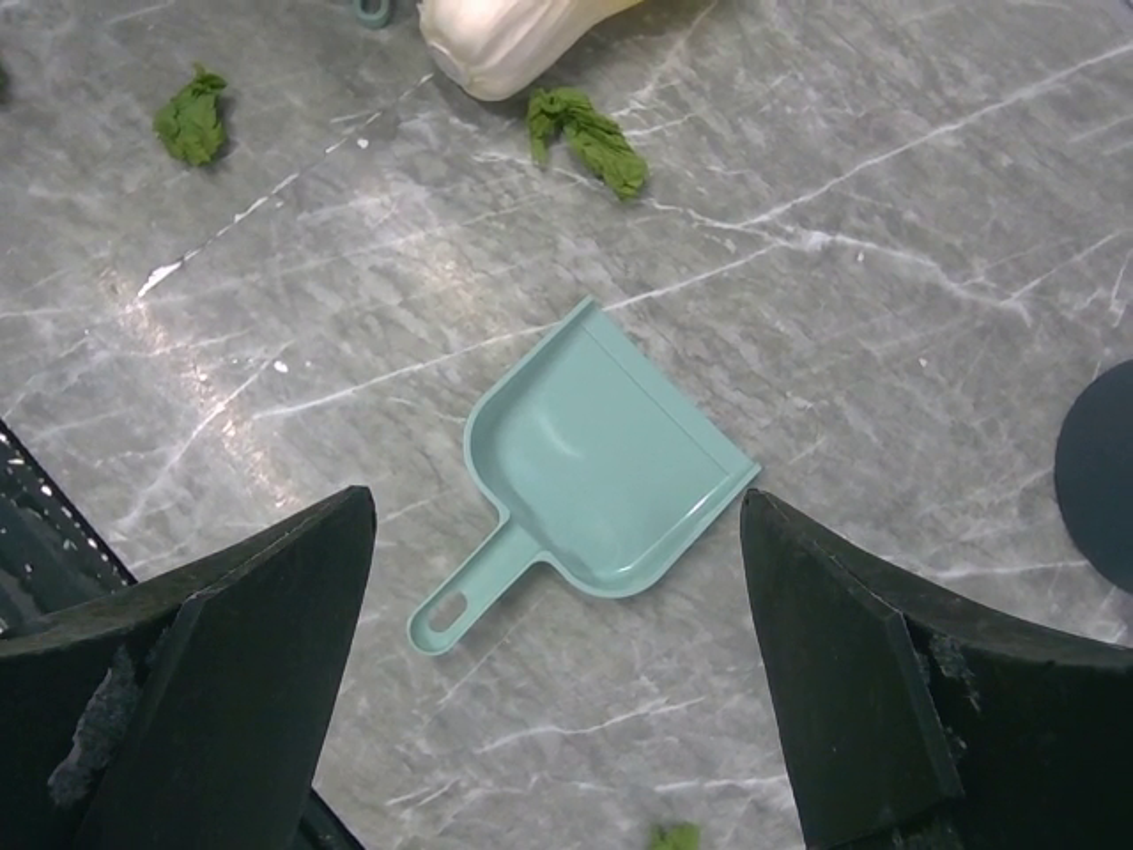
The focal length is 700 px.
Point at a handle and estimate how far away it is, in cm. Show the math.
Location: (505, 556)
Edge pixels: (414, 646), (527, 534)
Span in the image = sqrt((527 - 414)^2 + (646 - 534)^2) = 159 px
Actual span ≈ 8.1 cm
Depth = focal length * actual span / span in the image = 700 * 8.1 / 159 = 35.7 cm
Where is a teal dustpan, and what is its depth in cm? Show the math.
Location: (604, 473)
Edge pixels: (414, 646), (672, 386)
Span in the image = sqrt((672 - 414)^2 + (646 - 386)^2) = 366 px
Actual span ≈ 20.4 cm
Depth = focal length * actual span / span in the image = 700 * 20.4 / 366 = 39.0 cm
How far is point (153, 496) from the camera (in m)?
0.39
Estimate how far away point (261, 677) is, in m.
0.10
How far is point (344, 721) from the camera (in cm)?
38.2
